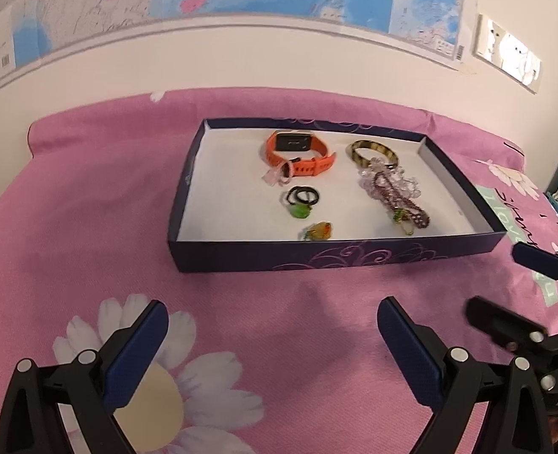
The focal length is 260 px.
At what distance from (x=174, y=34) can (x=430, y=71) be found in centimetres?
39.5

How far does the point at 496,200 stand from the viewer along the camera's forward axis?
0.891ft

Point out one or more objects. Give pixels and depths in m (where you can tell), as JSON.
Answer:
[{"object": "pink bedspread", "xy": [79, 208], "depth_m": 0.199}, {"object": "navy tray", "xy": [338, 256], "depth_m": 0.169}, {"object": "tortoiseshell bangle", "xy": [374, 152]}, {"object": "orange smartwatch", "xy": [295, 153]}]

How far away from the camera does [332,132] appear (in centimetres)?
29.7

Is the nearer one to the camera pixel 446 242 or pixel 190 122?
pixel 446 242

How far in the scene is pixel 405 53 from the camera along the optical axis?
302 mm

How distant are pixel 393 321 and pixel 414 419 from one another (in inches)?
3.20

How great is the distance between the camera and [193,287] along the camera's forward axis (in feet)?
0.53

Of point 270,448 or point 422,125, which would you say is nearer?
point 270,448

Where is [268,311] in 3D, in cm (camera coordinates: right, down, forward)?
(-0.6, 5.1, 15.4)

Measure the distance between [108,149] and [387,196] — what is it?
0.34 metres

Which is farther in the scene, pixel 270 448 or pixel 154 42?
pixel 154 42

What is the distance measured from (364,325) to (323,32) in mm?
356

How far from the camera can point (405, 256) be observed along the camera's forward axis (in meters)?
0.18

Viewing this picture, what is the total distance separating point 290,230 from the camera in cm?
20.1

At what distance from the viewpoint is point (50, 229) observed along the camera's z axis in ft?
0.58

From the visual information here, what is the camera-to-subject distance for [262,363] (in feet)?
0.43

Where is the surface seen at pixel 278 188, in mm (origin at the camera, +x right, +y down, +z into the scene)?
(0, -35, 235)
